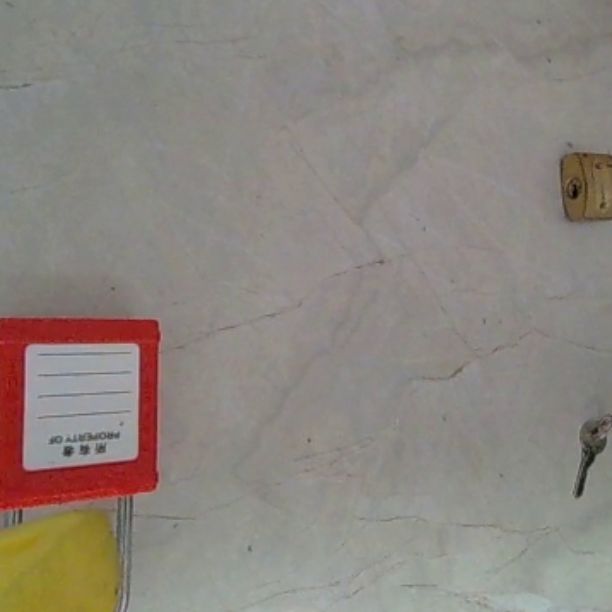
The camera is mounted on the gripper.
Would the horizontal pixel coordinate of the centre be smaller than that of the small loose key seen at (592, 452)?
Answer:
yes
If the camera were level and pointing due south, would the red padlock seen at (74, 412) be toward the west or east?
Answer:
east
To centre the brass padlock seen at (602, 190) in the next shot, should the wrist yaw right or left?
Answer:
right
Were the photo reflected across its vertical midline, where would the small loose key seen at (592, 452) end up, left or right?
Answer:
left
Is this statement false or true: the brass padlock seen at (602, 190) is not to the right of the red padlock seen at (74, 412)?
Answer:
false
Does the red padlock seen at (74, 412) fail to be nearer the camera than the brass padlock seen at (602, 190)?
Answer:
no
